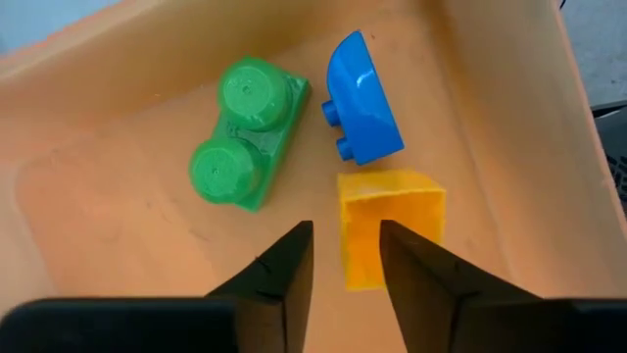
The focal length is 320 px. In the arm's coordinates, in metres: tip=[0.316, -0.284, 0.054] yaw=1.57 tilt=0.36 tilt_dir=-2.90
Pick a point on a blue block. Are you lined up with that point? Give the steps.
Blue block: at (361, 98)
Going straight down, the gripper lands at: (345, 229)
Gap right in the image ~ 0.006 m
Gap up in the image ~ 0.049 m
Image right, in the arm's axes = (cos(yaw), sin(yaw)) = (cos(1.57), sin(1.57)) = (0.001, 1.000)
Image up, in the arm's axes = (-sin(yaw), cos(yaw)) = (-1.000, 0.001)
Move = gap right * image right + gap up * image up = 0.006 * (0.001, 1.000) + 0.049 * (-1.000, 0.001) = (-0.049, 0.006) m
Target = tip + move = (0.316, -0.284) + (-0.049, 0.006) = (0.267, -0.278) m
Length of the move = sqrt((-0.049)**2 + 0.006**2) = 0.049 m
Lined up (within 0.02 m)? 0.049 >= 0.02, so no
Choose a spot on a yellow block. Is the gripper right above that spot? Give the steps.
Yellow block: at (393, 212)
Going straight down, the gripper lands at: (345, 229)
Gap right in the image ~ 0.017 m
Gap up in the image ~ 0.006 m
Image right, in the arm's axes = (cos(yaw), sin(yaw)) = (cos(1.57), sin(1.57)) = (0.001, 1.000)
Image up, in the arm's axes = (-sin(yaw), cos(yaw)) = (-1.000, 0.001)
Move = gap right * image right + gap up * image up = 0.017 * (0.001, 1.000) + 0.006 * (-1.000, 0.001) = (-0.006, 0.017) m
Target = tip + move = (0.316, -0.284) + (-0.006, 0.017) = (0.310, -0.267) m
Length of the move = sqrt((-0.006)**2 + 0.017**2) = 0.018 m
Lined up (within 0.02 m)? 0.018 < 0.02, so yes
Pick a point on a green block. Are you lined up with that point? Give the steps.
Green block: at (248, 132)
Going straight down, the gripper lands at: (345, 229)
Gap right in the image ~ -0.041 m
Gap up in the image ~ 0.037 m
Image right, in the arm's axes = (cos(yaw), sin(yaw)) = (cos(1.57), sin(1.57)) = (0.001, 1.000)
Image up, in the arm's axes = (-sin(yaw), cos(yaw)) = (-1.000, 0.001)
Move = gap right * image right + gap up * image up = -0.041 * (0.001, 1.000) + 0.037 * (-1.000, 0.001) = (-0.037, -0.041) m
Target = tip + move = (0.316, -0.284) + (-0.037, -0.041) = (0.279, -0.325) m
Length of the move = sqrt((-0.037)**2 + (-0.041)**2) = 0.055 m
Lined up (within 0.02 m)? 0.055 >= 0.02, so no
